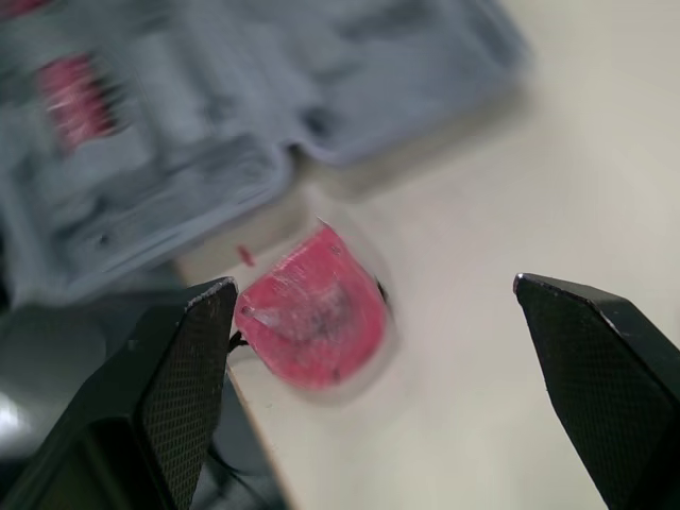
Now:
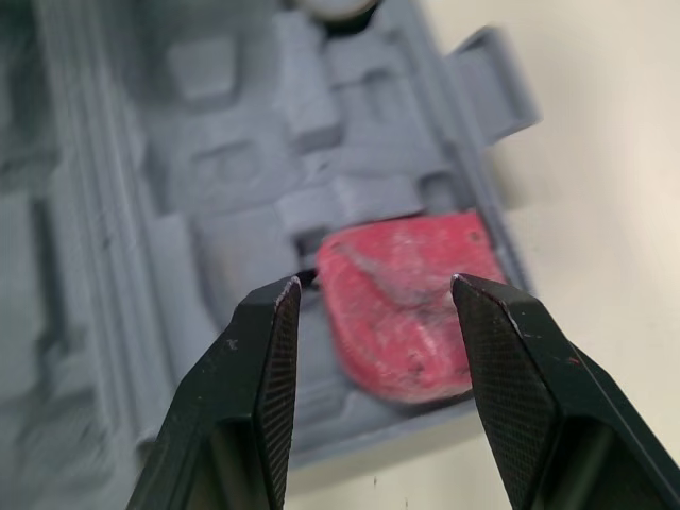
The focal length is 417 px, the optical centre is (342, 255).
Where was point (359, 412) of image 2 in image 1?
[435, 113]
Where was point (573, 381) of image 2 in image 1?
on the gripper
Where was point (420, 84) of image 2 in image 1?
out of view
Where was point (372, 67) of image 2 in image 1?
out of view
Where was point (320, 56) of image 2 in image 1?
out of view
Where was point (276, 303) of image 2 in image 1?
on the gripper
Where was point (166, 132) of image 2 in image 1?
out of view
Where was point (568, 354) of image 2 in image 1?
on the gripper
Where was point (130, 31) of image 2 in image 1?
out of view
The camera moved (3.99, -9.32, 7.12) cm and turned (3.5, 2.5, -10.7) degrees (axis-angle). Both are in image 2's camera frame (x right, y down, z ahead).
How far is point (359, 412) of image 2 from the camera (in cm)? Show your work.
Same point in image 1: (435, 113)
Lens distortion: small
Corrected for the turn = (435, 113) rotated by (-3.5, -2.5, 10.7) degrees = (436, 159)
Shift in y = 159 - 412 = -253 px
Pixels from centre = 159 - 255 = -96 px
Depth = (focal length * move down - pixels from centre * move ahead) / shift = (417 * (-9.32) - (-96) * 7.12) / (-253) = (-3886.44 - (-683.52)) / (-253) = -3202.92 / (-253) = 12.7 cm
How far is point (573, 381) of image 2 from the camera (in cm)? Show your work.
Same point in image 1: it moves with the camera, so can't triangulate
Depth by eye: about 6.1 cm
